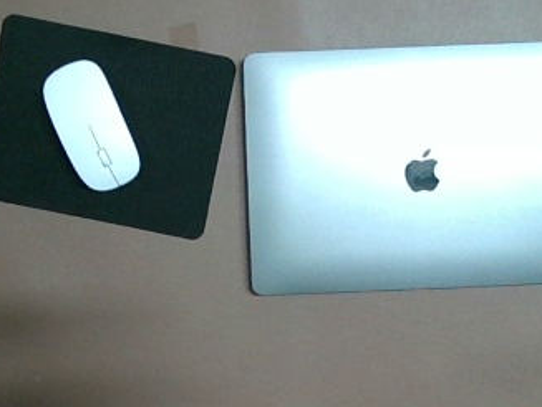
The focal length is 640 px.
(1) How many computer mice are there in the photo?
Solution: One mouse
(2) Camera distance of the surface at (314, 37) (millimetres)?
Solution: About 575 millimetres
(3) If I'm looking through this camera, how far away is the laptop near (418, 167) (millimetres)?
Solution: About 579 millimetres
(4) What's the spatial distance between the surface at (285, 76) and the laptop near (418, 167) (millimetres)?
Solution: About 140 millimetres
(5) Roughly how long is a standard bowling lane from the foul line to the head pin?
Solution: About 18 metres (60 feet)
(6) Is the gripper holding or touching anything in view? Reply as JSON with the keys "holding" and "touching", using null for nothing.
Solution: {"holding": null, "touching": null}
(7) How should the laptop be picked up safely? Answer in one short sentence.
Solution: Keep it closed and level, and support it from underneath without squeezing the lid hard.
